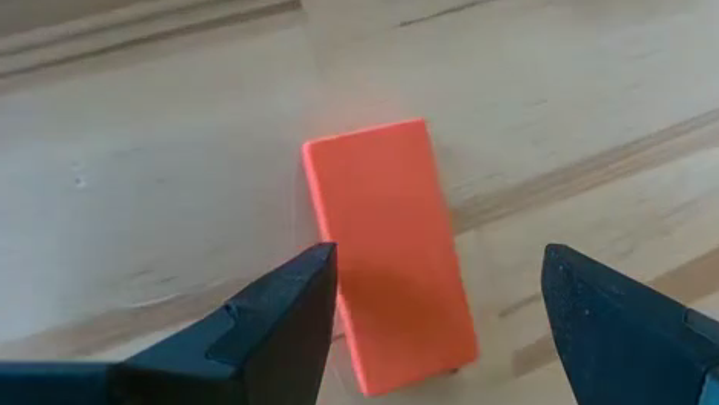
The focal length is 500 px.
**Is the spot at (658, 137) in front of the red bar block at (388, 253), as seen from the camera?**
no

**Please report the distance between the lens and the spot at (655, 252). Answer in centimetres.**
about 14.6 centimetres

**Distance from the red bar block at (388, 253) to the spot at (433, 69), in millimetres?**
about 53 millimetres

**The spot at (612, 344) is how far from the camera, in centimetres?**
about 7.8 centimetres

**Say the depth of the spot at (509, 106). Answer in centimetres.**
about 13.8 centimetres

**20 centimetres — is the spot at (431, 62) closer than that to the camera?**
yes

